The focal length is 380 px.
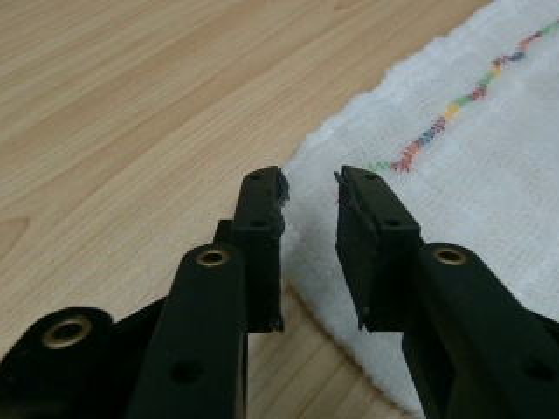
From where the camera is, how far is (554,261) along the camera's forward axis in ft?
0.403

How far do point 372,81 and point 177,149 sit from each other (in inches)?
3.57

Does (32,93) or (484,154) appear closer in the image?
(484,154)

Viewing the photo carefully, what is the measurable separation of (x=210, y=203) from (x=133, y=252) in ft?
0.101

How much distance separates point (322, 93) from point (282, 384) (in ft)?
0.385

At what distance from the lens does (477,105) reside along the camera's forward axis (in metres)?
0.159

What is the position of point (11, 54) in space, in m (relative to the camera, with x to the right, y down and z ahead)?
(-0.129, -0.074, 0.181)

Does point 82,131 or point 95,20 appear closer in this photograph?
point 82,131

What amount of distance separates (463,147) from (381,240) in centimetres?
9.3

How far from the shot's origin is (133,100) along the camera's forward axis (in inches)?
6.46

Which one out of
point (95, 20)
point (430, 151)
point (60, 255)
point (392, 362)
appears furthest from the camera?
point (95, 20)

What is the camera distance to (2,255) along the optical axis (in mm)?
127

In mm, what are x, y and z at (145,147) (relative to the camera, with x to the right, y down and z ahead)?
(-53, -25, 150)

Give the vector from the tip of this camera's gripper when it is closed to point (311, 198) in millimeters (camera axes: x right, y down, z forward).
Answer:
(-1, -10, 14)

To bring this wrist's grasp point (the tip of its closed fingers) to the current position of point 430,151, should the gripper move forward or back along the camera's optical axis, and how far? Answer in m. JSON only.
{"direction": "forward", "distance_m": 0.035}

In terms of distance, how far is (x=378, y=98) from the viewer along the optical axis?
162 mm

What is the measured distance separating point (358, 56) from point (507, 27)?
0.265 feet

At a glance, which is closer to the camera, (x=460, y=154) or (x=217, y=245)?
(x=217, y=245)

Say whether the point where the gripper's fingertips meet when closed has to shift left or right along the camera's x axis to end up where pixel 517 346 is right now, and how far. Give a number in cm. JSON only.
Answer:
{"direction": "right", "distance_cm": 2.2}

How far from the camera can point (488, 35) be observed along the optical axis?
0.184 metres

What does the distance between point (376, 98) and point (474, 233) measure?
0.070 metres

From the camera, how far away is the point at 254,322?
0.084 metres

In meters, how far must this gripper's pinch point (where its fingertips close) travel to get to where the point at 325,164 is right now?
0.033

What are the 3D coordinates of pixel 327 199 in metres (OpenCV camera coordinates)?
(0.016, -0.003, 0.126)

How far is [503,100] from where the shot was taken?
16.1cm

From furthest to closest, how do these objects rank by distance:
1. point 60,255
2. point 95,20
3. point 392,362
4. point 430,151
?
point 95,20 > point 430,151 > point 60,255 > point 392,362

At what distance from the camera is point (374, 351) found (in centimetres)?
10.8
